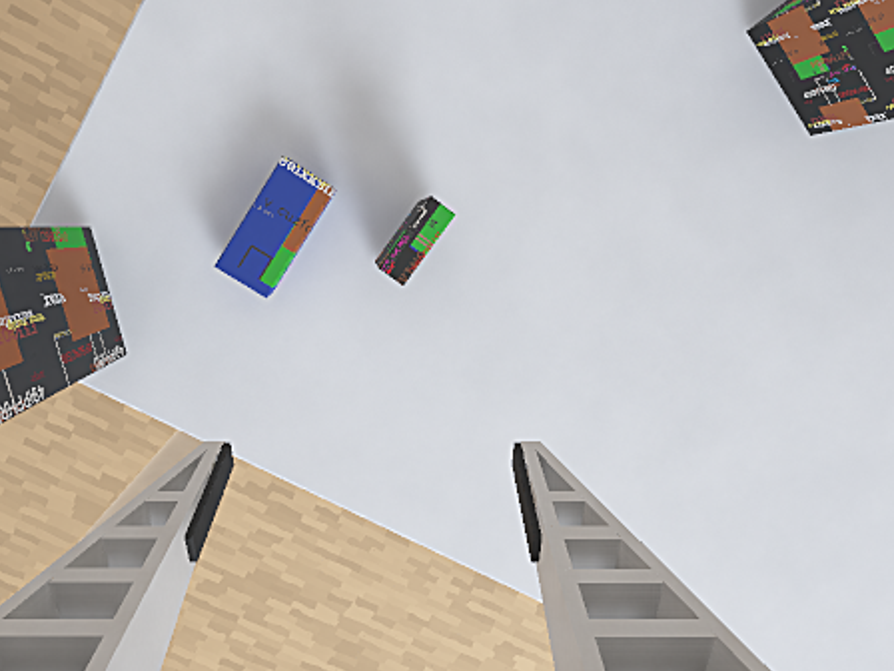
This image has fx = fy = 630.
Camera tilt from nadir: 13°
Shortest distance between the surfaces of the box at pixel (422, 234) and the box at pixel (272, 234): 38 millimetres
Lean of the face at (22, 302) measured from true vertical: 0°
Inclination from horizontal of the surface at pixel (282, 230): 0°
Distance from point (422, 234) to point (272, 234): 80 millimetres
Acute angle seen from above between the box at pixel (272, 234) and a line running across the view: 57°
